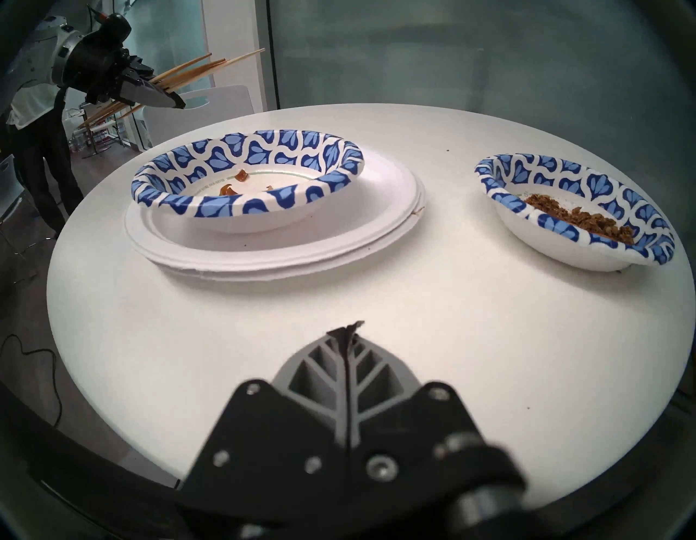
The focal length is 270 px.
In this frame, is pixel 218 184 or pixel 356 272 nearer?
pixel 356 272

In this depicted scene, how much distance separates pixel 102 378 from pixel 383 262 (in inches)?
7.32

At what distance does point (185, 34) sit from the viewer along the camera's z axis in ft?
4.548

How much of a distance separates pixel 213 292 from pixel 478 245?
19.7cm

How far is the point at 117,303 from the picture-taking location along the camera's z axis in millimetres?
161

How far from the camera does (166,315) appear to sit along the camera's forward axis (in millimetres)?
153

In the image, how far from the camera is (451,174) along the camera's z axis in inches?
12.35

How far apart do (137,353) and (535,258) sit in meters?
0.273

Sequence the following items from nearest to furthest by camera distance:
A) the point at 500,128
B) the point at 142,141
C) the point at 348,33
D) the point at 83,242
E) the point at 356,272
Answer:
the point at 356,272 < the point at 83,242 < the point at 500,128 < the point at 348,33 < the point at 142,141

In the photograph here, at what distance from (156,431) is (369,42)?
3.645 feet

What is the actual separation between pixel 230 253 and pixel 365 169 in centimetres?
18.9

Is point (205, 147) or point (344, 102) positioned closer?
point (205, 147)

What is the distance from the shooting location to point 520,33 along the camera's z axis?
53.8cm

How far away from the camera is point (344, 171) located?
0.176 metres

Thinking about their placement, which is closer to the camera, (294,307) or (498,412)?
(498,412)

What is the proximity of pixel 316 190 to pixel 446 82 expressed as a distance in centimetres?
86.1

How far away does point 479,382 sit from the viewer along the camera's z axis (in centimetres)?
11.8

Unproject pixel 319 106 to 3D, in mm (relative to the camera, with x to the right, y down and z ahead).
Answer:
(-70, -443, 719)

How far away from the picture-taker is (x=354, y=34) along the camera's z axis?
82.8cm

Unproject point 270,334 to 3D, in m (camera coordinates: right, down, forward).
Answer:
(-0.041, 0.039, 0.143)

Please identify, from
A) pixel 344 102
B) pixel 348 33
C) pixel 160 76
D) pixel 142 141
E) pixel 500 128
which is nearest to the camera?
pixel 160 76

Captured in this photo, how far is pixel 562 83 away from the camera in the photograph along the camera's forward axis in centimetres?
54.4

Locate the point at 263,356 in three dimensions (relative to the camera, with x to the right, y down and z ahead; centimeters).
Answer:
(-4.2, 4.8, 13.3)
